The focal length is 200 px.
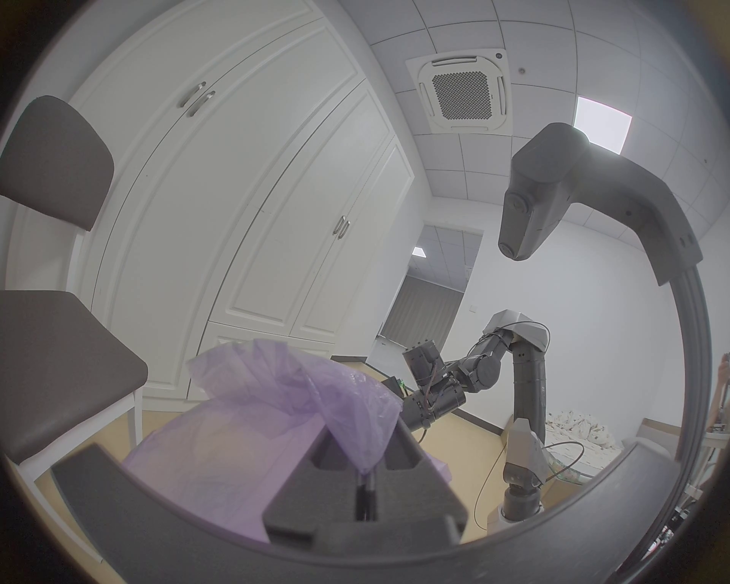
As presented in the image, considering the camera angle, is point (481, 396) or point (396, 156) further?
point (481, 396)

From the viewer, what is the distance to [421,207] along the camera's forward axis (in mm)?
2795

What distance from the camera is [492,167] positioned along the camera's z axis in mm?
1835

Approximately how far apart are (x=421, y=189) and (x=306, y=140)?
239.2cm

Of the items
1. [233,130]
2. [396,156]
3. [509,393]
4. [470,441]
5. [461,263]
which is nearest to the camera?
[233,130]

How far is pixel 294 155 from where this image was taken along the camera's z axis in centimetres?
64.1

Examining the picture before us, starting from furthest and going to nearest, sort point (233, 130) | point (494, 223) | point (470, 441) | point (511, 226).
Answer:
1. point (494, 223)
2. point (470, 441)
3. point (233, 130)
4. point (511, 226)

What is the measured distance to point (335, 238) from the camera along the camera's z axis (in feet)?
3.163

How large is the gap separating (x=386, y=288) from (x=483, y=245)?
146.6cm

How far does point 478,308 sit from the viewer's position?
7.324ft

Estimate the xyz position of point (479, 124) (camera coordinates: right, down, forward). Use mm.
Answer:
(1124, -1643, 1381)

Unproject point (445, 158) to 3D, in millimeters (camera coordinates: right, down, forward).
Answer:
(1032, -1702, 2095)

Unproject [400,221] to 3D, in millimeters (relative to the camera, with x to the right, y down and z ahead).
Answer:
(472, -924, 2451)

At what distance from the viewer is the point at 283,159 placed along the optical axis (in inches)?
24.30

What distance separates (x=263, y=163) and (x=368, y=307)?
211.0 centimetres

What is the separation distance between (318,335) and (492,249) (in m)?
2.441

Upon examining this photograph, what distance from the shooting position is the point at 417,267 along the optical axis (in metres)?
6.255

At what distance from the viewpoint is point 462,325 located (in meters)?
2.264

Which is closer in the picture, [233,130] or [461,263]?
[233,130]

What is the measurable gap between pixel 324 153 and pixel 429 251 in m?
4.676

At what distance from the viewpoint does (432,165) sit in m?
2.335

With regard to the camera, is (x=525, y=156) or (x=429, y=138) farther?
(x=429, y=138)

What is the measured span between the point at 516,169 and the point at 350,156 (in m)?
0.972
